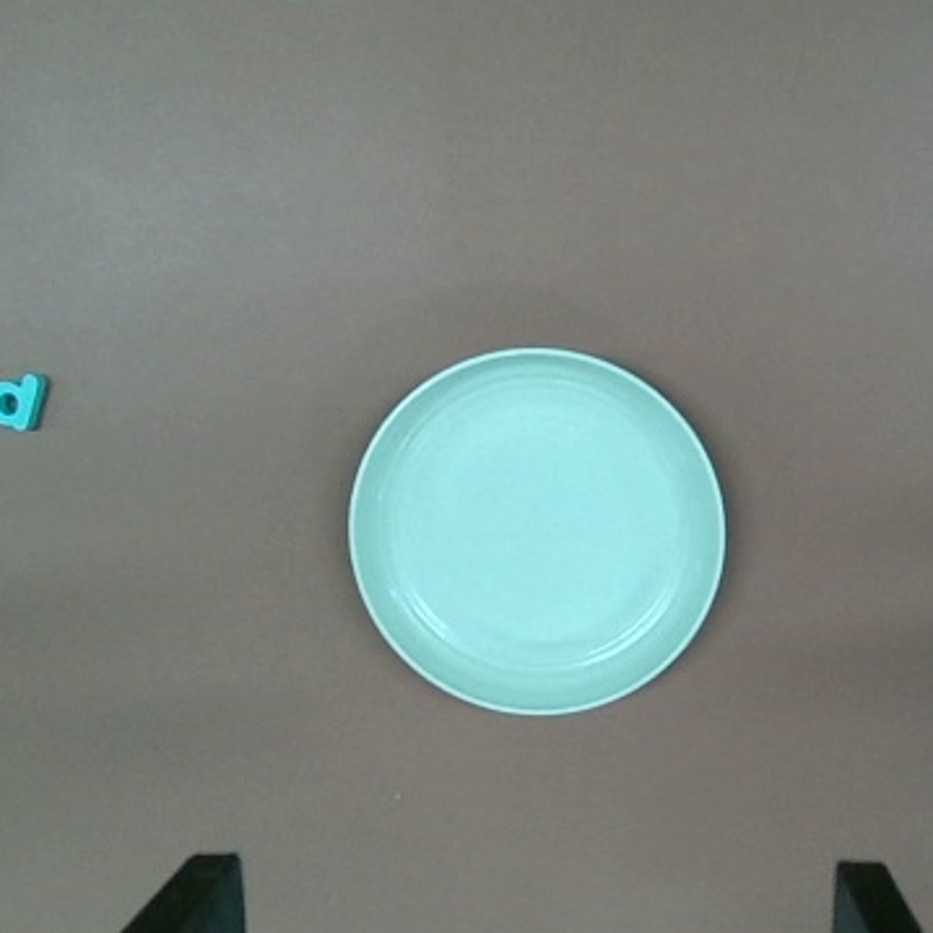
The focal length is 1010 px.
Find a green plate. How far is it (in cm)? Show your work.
Pixel: (536, 513)
Edges: (352, 531), (723, 531)
Apparent size = 723 - 352 = 371 px
True size ≈ 19.8 cm
Distance from the camera = focal length · true size / apparent size = 1010 · 19.8 / 371 = 53.9 cm
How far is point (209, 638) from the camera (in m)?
0.573
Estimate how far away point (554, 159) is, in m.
0.517
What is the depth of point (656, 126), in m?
0.513
